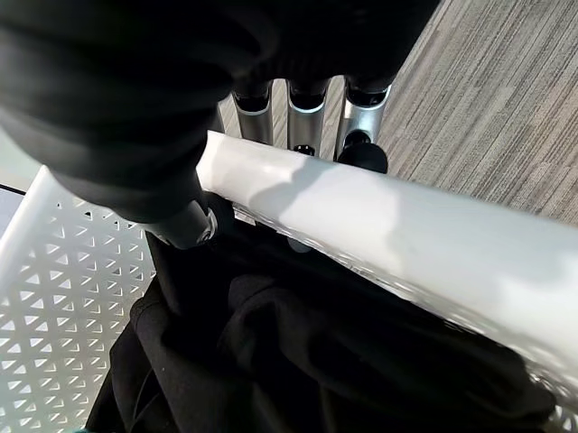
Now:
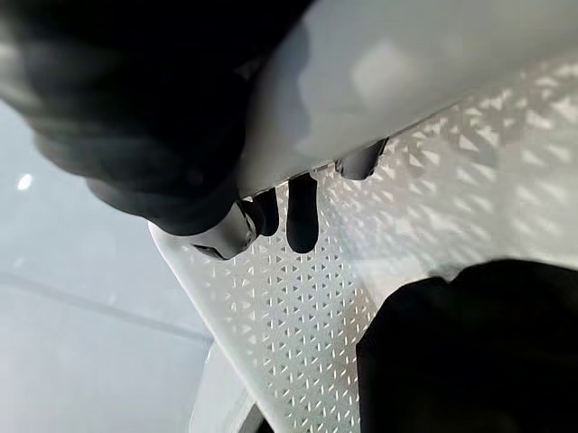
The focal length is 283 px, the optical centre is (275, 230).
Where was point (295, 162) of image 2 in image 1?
moved
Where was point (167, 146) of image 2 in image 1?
on the gripper
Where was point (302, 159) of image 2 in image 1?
moved
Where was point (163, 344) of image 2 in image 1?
out of view
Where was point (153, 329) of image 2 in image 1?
out of view
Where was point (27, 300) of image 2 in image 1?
out of view
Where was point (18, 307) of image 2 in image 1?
out of view
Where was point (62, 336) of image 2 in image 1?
out of view
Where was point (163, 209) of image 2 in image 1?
on the gripper
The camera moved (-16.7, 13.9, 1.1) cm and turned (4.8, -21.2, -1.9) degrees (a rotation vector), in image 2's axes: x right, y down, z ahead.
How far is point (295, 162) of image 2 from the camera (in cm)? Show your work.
In image 1: it moved, so can't triangulate
Depth by eye ≈ 8.3 cm
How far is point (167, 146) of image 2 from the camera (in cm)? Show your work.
In image 1: it moves with the camera, so can't triangulate
Depth by eye ≈ 5.9 cm
